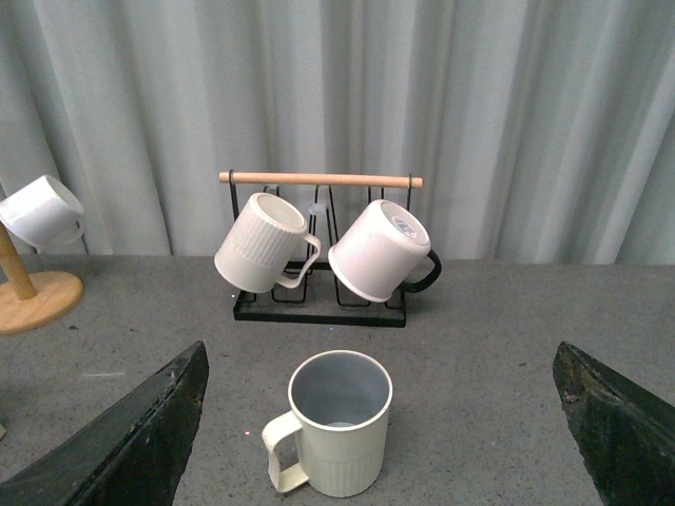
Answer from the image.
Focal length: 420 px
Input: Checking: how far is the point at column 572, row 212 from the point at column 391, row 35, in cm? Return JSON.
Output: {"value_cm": 38.9}
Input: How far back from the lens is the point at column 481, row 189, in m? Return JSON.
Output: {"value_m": 0.641}
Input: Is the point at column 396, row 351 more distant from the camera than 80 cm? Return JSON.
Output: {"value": false}
